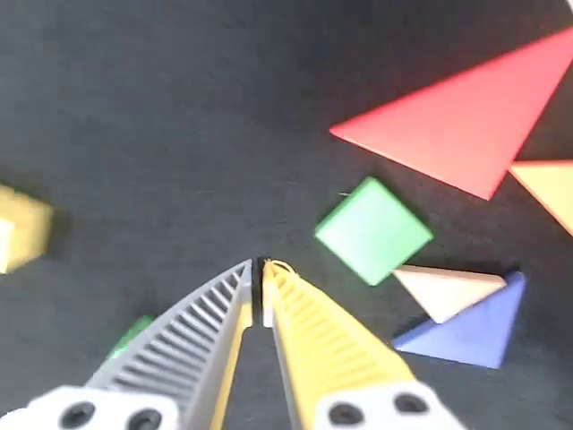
Input: Compute the depth of the blurred yellow block in camera coordinates. No need to be exact. Say it as you would aloud.
Output: eighteen centimetres
Input: How about the green square, does it exceed 2 centimetres across?
Output: yep
Input: Compute the depth of the green square in camera coordinates. No need to be exact. Say it as you would aloud.
Output: seventeen centimetres
